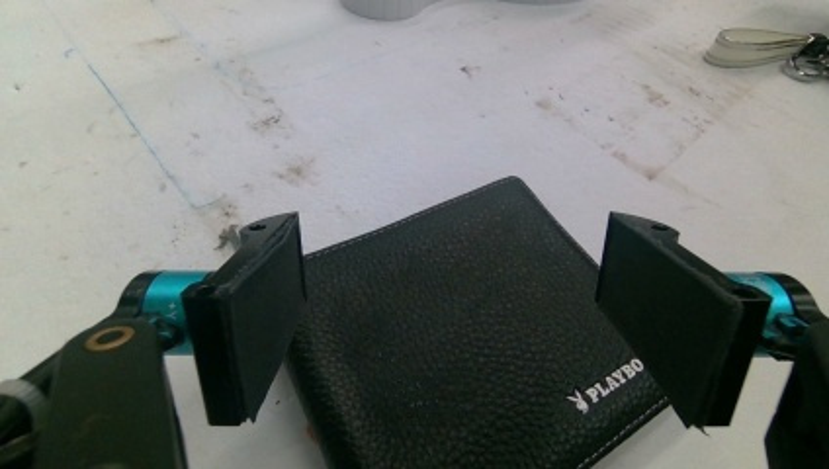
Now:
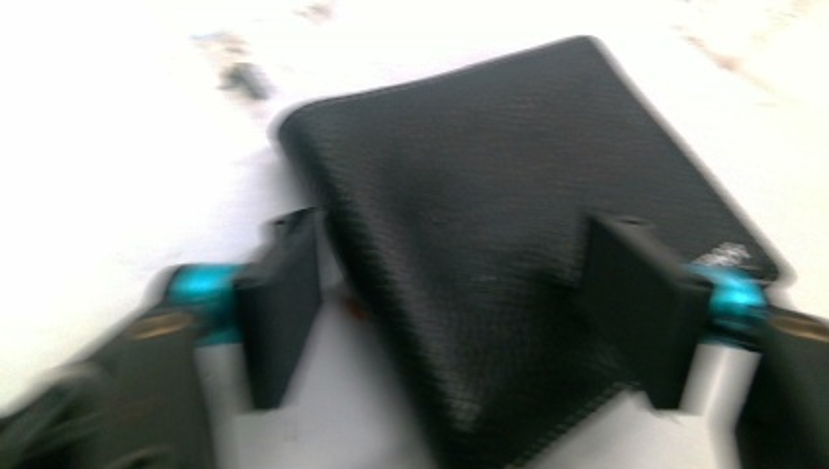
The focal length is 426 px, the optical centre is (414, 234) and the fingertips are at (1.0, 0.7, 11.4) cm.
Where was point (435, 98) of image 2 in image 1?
[377, 248]
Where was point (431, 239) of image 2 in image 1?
[370, 373]
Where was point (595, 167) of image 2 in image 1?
[515, 294]
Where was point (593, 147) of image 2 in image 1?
[513, 277]
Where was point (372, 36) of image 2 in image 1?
[340, 190]
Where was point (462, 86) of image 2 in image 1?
[400, 235]
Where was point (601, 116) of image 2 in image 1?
[520, 248]
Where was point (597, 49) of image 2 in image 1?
[518, 188]
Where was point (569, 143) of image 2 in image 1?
[492, 275]
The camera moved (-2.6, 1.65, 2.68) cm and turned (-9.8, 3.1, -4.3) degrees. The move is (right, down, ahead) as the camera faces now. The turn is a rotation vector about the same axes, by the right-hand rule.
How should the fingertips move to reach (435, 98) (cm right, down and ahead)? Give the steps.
Match in image 1: (377, 248)
Lens distortion: small
Without the rotation = (377, 248) rotated by (9.8, -3.1, 4.3) degrees = (355, 171)
Shift in x = 355 - 435 = -80 px
Pixels from centre = 355 - 414 = -59 px
Depth = (focal length · move right - pixels from centre · move ahead) / shift = (426 · (-2.6) - (-59) · 2.68) / (-80) = (-1107.6 - (-158.12)) / (-80) = -949.48 / (-80) = 11.9 cm
Right of the camera = (x - centre x) · depth / focal length = (435 - 414) · 11.9 / 426 = 0.6 cm
Down from the camera = (y - centre y) · depth / focal length = (98 - 234) · 11.9 / 426 = -3.8 cm
Offset = (right, down, depth) - fingertips = (0.6, -3.8, 11.9) - (1.0, 0.7, 11.4) = (-0.4, -4.5, 0.5) cm
Would closing now pinch that exact spot? no
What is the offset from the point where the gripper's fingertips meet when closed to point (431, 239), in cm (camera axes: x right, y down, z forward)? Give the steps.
Match in image 1: (370, 373)
Lens distortion: small
Without the rotation = (370, 373) rotated by (9.8, -3.1, 4.3) degrees = (341, 292)
Shift in x = 341 - 431 = -90 px
Pixels from centre = 341 - 414 = -73 px
Depth = (focal length · move right - pixels from centre · move ahead) / shift = (426 · (-2.6) - (-73) · 2.68) / (-90) = (-1107.6 - (-195.64)) / (-90) = -911.96 / (-90) = 10.1 cm
Right of the camera = (x - centre x) · depth / focal length = (431 - 414) · 10.1 / 426 = 0.4 cm
Down from the camera = (y - centre y) · depth / focal length = (239 - 234) · 10.1 / 426 = 0.1 cm
Offset = (right, down, depth) - fingertips = (0.4, 0.1, 10.1) - (1.0, 0.7, 11.4) = (-0.6, -0.6, -1.3) cm
Would closing now pinch that exact spot? yes
